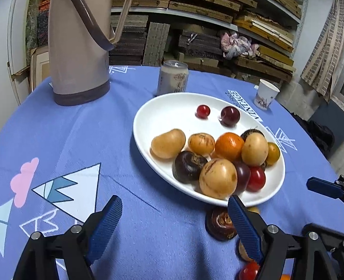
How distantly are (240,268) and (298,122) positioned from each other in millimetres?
1285

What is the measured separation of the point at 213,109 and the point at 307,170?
0.269 meters

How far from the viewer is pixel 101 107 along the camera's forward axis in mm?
308

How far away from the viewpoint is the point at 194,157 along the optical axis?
0.641 ft

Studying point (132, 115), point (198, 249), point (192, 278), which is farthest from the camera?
point (132, 115)

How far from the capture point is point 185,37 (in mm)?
1089

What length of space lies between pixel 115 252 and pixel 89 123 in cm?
22.5

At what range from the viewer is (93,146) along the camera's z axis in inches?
8.79

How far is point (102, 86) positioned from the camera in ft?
1.102

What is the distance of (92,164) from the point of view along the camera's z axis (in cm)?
19.8

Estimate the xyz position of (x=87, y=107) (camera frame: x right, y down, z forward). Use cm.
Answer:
(-18.4, -7.4, 30.5)

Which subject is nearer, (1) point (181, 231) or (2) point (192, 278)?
(2) point (192, 278)

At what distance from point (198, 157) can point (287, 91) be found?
179.9 cm

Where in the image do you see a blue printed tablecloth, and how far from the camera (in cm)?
(98, 139), 23.6 cm

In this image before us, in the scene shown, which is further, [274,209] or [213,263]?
[274,209]

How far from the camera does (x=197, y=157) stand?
199 mm

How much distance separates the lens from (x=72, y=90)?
28.5cm

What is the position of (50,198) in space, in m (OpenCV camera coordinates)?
(-0.156, 0.069, 0.146)
